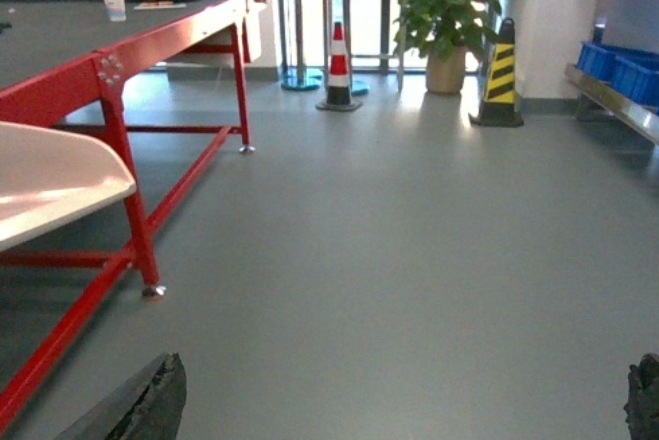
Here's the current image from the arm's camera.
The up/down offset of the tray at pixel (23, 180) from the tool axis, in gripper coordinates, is 0.05 meters down.
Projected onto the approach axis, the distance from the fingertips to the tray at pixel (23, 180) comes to 0.22 meters.
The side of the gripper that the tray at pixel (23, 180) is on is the left.
